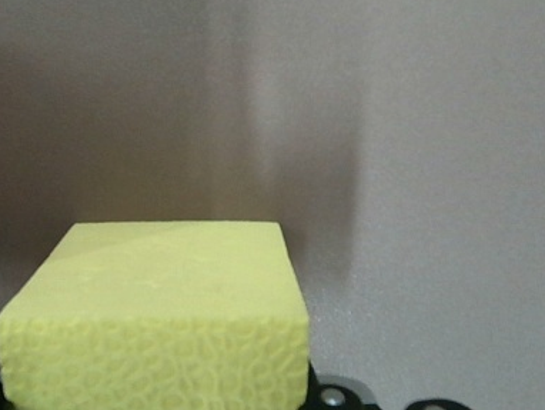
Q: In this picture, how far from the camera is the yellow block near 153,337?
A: Measured from the camera, the yellow block near 153,337 is 4.1 in away.
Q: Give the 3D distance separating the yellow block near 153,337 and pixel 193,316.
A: Between the yellow block near 153,337 and pixel 193,316, the distance is 0.3 in.
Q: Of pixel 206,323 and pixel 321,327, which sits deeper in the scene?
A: Comparing how far pixel 206,323 and pixel 321,327 are from the camera, the farther is pixel 321,327.
